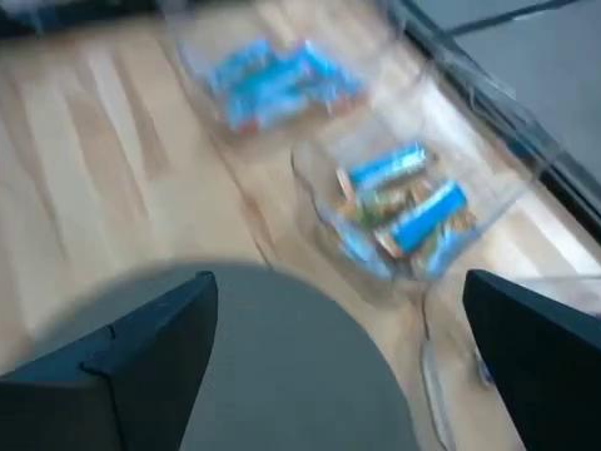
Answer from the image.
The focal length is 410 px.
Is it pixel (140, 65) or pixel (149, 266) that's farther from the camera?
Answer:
pixel (140, 65)
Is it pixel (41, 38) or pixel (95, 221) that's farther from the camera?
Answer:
pixel (41, 38)
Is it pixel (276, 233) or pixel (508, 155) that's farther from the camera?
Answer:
pixel (508, 155)
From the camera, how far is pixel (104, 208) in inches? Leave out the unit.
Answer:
17.1
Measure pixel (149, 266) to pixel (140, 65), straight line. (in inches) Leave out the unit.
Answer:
11.7
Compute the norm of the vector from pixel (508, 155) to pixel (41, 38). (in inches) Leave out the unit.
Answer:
25.4
